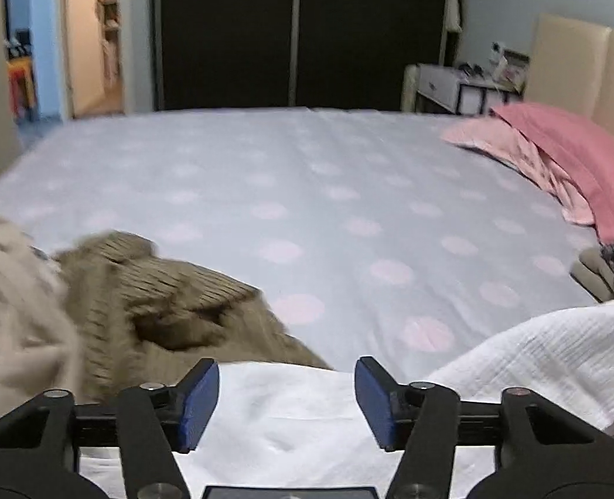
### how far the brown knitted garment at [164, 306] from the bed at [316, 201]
About 494 millimeters

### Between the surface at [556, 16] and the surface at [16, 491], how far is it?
About 1961 millimeters

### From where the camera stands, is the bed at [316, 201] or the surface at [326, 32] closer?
The bed at [316, 201]

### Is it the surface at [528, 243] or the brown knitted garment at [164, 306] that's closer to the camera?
The brown knitted garment at [164, 306]

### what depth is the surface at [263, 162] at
About 1042 millimeters

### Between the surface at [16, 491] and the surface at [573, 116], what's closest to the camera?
The surface at [16, 491]

